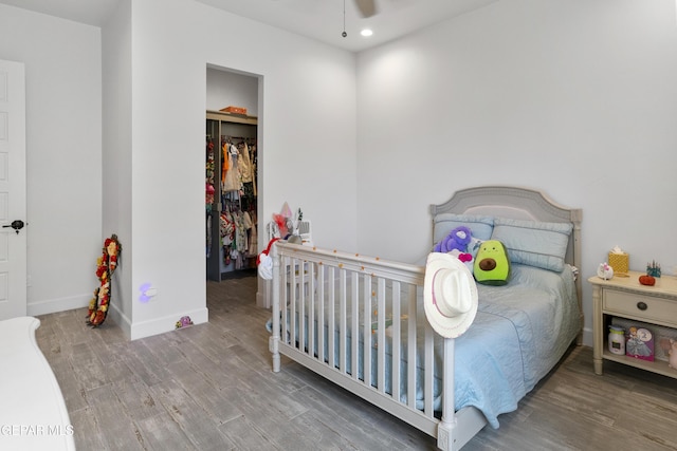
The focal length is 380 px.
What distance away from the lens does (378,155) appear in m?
4.44

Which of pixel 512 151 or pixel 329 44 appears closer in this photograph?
pixel 512 151

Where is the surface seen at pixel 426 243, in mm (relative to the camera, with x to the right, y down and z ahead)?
(932, 190, 3969)

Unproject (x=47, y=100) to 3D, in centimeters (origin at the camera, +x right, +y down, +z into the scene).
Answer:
(-281, -120, 363)

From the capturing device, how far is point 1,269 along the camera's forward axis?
130 inches

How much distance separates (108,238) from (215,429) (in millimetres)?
2550

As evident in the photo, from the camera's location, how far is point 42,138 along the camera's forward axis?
3621mm

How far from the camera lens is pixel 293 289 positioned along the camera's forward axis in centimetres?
238

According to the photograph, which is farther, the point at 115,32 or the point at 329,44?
the point at 329,44

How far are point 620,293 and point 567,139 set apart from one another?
49.6 inches

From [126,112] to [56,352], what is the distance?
1954 millimetres

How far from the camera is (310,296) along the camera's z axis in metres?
2.26

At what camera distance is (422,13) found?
3557 mm

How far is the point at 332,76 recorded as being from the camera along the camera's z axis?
4398 millimetres

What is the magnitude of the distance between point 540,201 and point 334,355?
2.15 m

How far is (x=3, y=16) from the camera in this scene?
11.1 ft

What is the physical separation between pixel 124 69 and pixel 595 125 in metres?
3.82

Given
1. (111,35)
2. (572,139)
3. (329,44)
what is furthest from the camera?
(329,44)

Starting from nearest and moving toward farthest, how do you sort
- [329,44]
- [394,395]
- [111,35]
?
[394,395], [111,35], [329,44]

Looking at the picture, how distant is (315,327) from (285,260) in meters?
0.48

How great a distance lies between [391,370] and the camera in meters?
1.84

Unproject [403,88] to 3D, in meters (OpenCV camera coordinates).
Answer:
(0.71, -1.51, 4.12)
